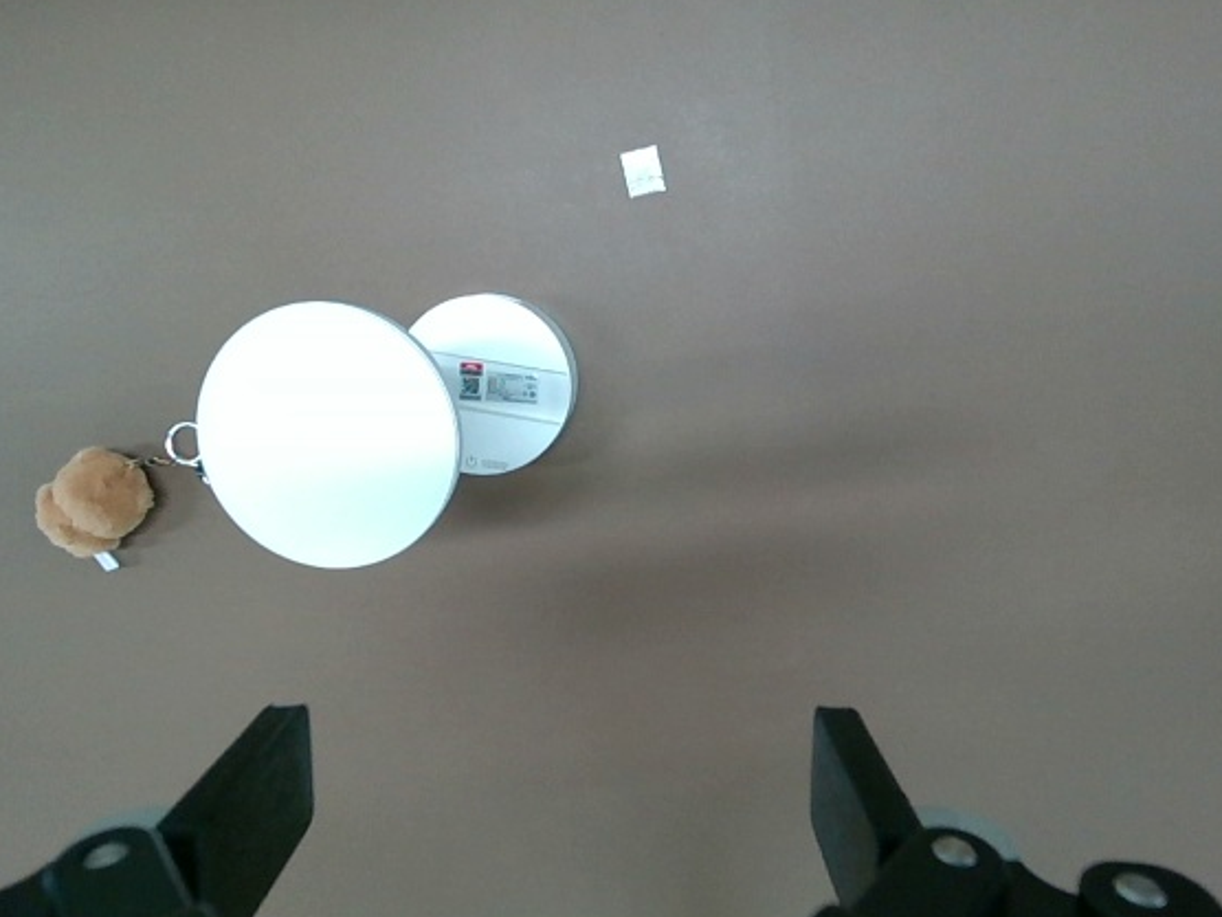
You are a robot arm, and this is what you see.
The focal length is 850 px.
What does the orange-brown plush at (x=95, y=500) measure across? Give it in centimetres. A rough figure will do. Approximately 8 cm.
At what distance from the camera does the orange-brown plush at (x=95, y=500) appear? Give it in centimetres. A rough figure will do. About 57 cm.
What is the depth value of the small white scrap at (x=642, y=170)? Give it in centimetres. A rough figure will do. It's roughly 56 cm from the lens.
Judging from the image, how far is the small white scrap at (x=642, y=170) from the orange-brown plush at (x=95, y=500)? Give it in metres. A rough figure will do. 0.43 m
